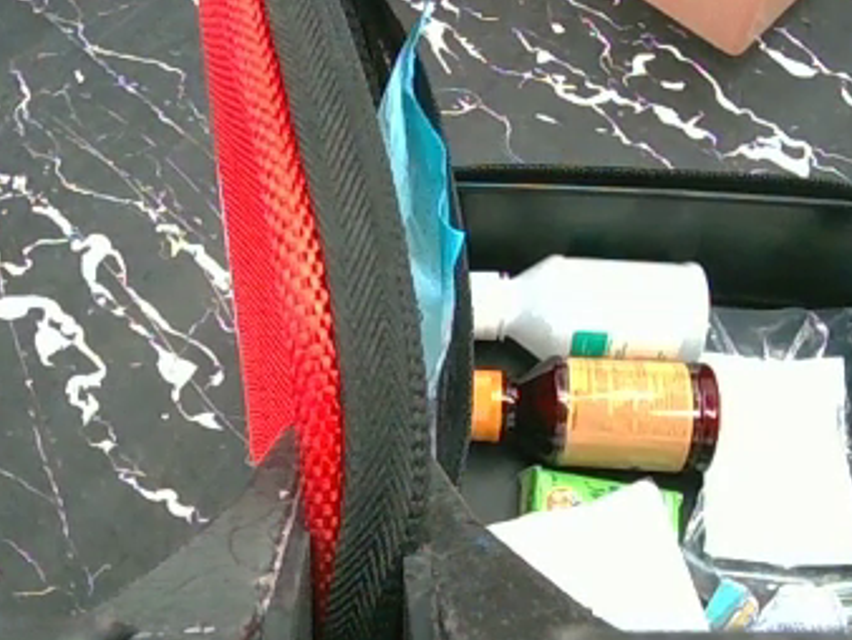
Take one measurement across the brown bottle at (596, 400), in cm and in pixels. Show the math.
Real size ≈ 4.1 cm
Edge pixels: (593, 465), (599, 360)
Size in pixels = √((599 − 593)² + (465 − 360)²) = 105 px
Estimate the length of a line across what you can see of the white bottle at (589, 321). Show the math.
Real size ≈ 4.0 cm
Edge pixels: (588, 355), (592, 260)
Size in pixels = √((592 − 588)² + (355 − 260)²) = 95 px
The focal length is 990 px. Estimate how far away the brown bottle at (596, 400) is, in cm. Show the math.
Depth = focal length × real size / size in pixels = 990 × 4.1 / 105 = 38.7 cm
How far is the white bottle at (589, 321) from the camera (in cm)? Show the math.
Depth = focal length × real size / size in pixels = 990 × 4.0 / 95 = 41.7 cm
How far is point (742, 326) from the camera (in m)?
0.419
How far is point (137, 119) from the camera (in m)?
0.507
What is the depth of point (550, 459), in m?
0.393
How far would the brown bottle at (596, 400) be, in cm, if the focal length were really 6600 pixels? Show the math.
Depth = focal length × real size / size in pixels = 6600 × 4.1 / 105 = 257.7 cm
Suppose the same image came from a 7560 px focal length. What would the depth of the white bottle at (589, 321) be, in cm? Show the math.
Depth = focal length × real size / size in pixels = 7560 × 4.0 / 95 = 318.3 cm
